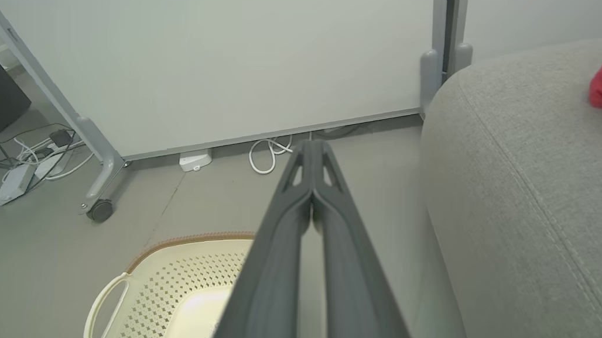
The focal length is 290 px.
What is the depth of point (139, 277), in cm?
48.0
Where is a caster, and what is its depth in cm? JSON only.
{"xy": [102, 210], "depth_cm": 79.2}
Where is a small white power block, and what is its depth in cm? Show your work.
Position in the image: (195, 158)
Edge pixels: (179, 163), (211, 158)
Apparent size = sqrt((211 - 179)^2 + (163 - 158)^2) = 32 px
True size ≈ 9.9 cm
Distance from the camera = focal length * true size / apparent size = 290 * 9.9 / 32 = 89.7 cm
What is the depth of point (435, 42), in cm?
66.3
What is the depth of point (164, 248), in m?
0.496
